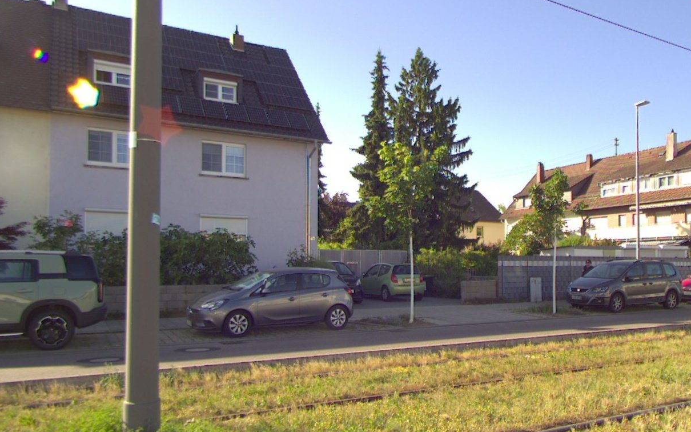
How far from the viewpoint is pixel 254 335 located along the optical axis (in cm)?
1261

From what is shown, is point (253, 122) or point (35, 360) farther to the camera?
point (253, 122)

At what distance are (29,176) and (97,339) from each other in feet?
34.1

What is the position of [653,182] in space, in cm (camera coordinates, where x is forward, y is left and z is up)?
(4502, -2548, 272)

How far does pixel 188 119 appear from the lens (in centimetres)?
2161

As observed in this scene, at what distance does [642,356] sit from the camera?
8289mm

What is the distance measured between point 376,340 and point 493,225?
67254 millimetres

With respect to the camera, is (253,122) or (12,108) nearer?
(12,108)

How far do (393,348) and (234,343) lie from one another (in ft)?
11.9

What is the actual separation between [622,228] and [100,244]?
1624 inches

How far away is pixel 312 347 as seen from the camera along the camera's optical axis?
10170 millimetres

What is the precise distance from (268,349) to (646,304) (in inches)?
592

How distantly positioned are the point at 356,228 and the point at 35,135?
17.0m

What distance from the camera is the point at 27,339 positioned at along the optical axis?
11749 mm

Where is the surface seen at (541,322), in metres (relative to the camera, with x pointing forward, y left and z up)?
(14.03, -5.06, -2.63)

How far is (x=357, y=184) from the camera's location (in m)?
33.9

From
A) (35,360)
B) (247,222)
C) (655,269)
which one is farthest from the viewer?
(247,222)

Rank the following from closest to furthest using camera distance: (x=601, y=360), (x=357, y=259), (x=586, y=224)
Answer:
(x=601, y=360) → (x=357, y=259) → (x=586, y=224)

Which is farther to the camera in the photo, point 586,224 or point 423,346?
point 586,224

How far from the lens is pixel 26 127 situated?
19848 millimetres

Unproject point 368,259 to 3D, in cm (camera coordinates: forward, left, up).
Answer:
(2555, -105, -192)

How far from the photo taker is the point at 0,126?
19.5m

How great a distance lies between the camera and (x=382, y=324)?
14063mm
